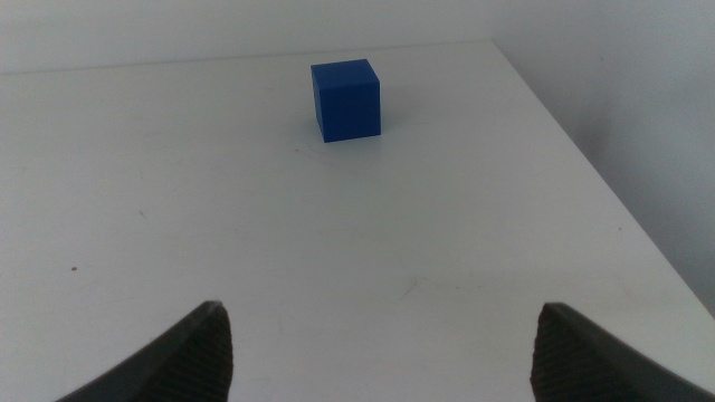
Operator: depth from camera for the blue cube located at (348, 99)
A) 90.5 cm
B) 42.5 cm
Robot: B
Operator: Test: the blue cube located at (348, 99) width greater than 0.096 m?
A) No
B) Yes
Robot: A
